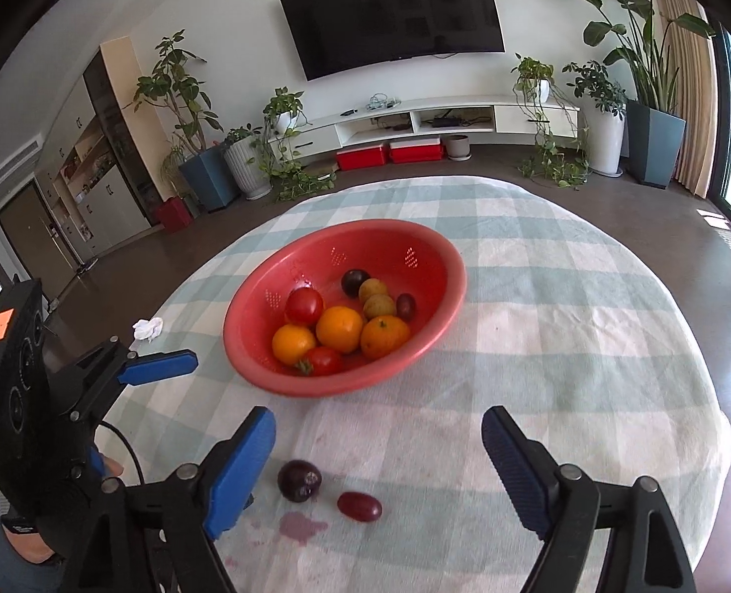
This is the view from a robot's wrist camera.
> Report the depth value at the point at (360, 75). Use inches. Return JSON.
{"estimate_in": 67.5}
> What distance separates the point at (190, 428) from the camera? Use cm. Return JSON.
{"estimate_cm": 23.0}
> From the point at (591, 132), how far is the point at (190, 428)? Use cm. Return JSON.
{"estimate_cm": 215.4}
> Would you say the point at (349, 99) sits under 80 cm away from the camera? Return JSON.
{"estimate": false}
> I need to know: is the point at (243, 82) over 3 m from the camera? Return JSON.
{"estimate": false}
